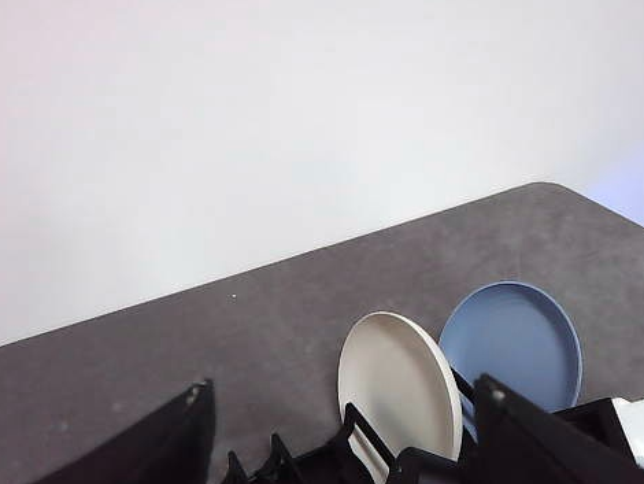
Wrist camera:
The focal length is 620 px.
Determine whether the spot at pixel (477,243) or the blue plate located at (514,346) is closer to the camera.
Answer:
blue plate located at (514,346)
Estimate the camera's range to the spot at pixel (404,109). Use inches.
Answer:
40.8
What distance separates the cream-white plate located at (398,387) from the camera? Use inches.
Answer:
26.6
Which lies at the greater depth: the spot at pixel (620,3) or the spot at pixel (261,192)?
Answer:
spot at pixel (620,3)
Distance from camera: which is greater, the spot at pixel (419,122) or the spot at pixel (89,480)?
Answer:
spot at pixel (419,122)
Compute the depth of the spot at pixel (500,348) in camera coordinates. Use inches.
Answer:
28.8
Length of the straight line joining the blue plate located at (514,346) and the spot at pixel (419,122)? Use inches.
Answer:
18.9
